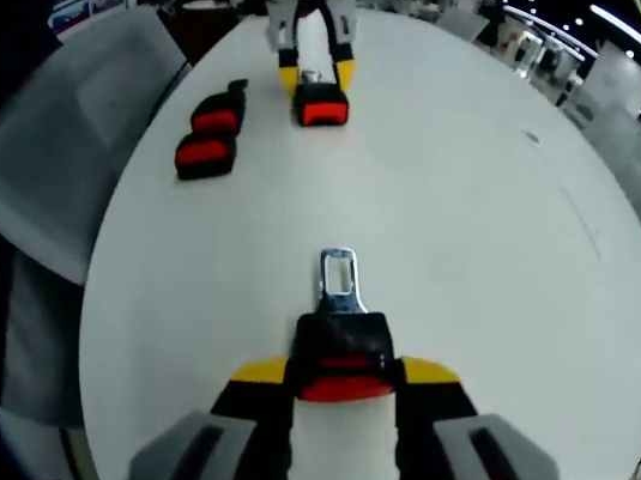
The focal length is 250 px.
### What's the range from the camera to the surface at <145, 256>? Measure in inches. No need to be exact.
6 in

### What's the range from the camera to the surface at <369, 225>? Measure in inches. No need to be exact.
7 in

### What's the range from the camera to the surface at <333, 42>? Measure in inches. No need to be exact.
8 in

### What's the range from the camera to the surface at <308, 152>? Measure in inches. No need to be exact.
9 in

